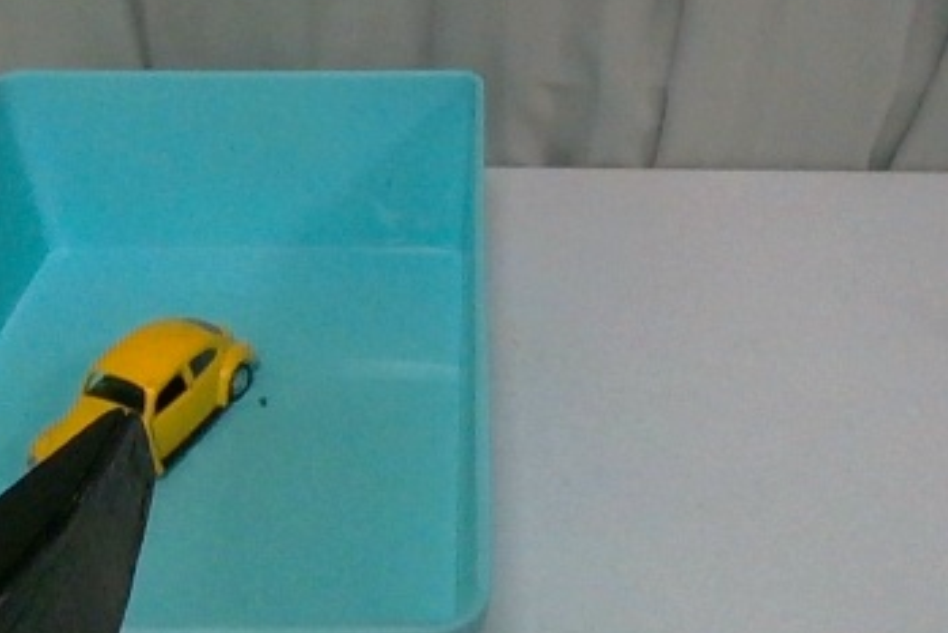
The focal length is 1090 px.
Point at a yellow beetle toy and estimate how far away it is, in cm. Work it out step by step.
Location: (161, 381)
Endpoints: (97, 361), (184, 447)
Apparent size = √((184 − 97)² + (447 − 361)²) = 122 px
Actual size ≈ 4.8 cm
Distance from the camera = focal length × actual size ÷ apparent size = 1090 × 4.8 ÷ 122 = 42.9 cm
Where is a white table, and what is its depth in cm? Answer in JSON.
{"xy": [827, 444], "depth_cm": 46.1}
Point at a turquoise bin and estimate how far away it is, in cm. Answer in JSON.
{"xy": [419, 175], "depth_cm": 55.7}
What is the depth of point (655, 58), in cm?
57.2
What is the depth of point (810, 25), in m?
0.554
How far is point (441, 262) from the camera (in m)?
0.577
